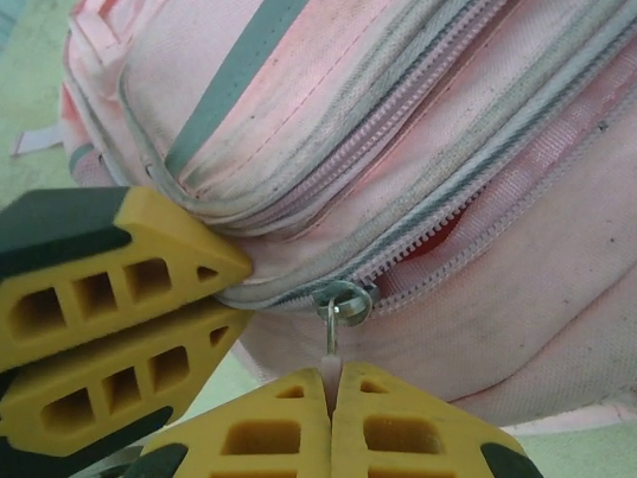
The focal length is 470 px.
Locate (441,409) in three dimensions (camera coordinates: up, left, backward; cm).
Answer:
(-2.7, -2.0, -7.4)

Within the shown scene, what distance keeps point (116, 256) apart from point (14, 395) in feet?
0.099

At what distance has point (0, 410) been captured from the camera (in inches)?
3.35

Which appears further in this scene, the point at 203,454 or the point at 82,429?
the point at 82,429

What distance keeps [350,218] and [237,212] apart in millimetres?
24

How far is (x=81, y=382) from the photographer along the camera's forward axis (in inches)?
3.61

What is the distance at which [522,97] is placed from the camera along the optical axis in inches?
3.05

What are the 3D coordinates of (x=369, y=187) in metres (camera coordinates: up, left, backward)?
(0.010, -0.010, -0.091)

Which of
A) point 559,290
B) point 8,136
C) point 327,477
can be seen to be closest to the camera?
point 327,477

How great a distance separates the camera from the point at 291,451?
0.073 meters

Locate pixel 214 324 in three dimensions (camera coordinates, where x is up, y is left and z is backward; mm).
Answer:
(-19, 23, -105)

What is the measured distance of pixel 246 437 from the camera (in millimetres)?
74

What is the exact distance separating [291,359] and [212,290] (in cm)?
3.0

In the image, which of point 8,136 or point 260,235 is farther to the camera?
point 8,136

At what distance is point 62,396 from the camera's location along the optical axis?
0.090 meters

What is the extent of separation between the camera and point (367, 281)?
3.61 inches

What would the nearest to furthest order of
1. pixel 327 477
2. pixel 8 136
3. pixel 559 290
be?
pixel 327 477 → pixel 559 290 → pixel 8 136

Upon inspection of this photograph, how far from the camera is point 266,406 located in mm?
76

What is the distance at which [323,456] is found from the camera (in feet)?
0.205

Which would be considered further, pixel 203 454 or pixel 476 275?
pixel 476 275

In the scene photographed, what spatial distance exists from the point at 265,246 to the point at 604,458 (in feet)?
0.511
